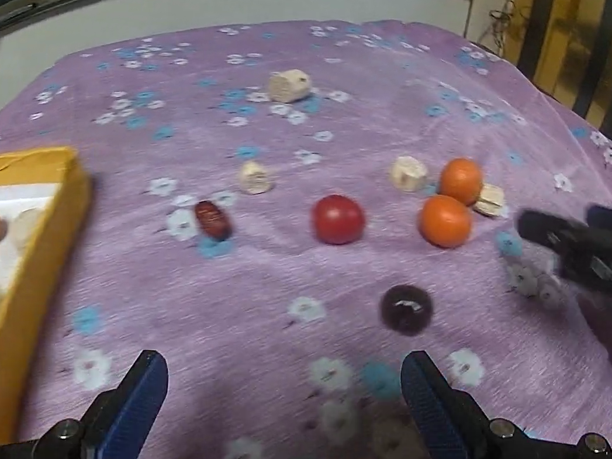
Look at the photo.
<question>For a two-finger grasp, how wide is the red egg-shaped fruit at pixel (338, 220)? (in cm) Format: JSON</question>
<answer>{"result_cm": 3.1}</answer>
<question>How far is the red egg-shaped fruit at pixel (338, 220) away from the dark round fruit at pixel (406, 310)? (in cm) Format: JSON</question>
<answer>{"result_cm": 6.4}</answer>
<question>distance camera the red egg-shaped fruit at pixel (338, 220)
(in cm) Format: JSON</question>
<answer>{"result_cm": 20.1}</answer>
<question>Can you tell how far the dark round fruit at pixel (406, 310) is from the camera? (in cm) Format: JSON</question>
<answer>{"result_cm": 16.7}</answer>
